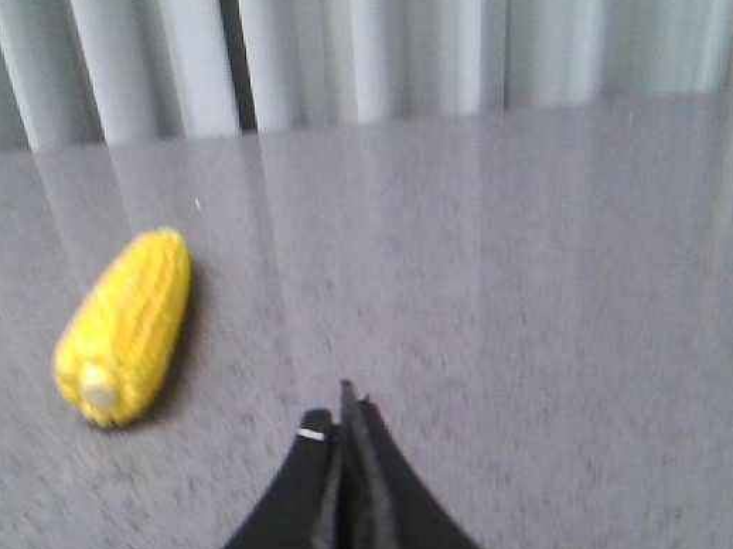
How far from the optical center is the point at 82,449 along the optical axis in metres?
0.327

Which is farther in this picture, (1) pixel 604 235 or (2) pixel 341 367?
(1) pixel 604 235

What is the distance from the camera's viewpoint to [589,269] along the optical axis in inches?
17.62

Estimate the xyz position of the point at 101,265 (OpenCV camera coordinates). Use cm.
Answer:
(-19.4, -0.7, 50.3)

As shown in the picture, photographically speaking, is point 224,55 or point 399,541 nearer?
point 399,541

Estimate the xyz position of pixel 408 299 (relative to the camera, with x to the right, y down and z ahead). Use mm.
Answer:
(26, 15, 431)

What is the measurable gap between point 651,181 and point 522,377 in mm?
285

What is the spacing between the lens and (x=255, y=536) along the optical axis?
76 millimetres

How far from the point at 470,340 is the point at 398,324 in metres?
0.043

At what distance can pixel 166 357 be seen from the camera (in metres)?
0.362

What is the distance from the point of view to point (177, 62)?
74.5 cm

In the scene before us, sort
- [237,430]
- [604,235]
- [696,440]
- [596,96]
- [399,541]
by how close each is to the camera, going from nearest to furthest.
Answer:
[399,541], [696,440], [237,430], [604,235], [596,96]

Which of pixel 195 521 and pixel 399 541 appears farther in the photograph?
pixel 195 521

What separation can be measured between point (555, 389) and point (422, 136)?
42.8cm

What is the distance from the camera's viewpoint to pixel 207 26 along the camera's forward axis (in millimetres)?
722

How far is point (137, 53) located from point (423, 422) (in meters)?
0.588

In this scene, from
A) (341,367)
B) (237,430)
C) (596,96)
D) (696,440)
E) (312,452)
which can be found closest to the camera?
(312,452)

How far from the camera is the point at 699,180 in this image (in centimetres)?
56.2

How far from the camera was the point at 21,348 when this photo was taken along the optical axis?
409mm

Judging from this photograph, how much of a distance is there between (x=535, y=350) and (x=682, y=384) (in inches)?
2.76

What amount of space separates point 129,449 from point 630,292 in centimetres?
29.2

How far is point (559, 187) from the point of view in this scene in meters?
0.571

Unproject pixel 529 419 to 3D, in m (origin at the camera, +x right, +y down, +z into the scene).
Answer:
(0.075, 0.067, 0.327)
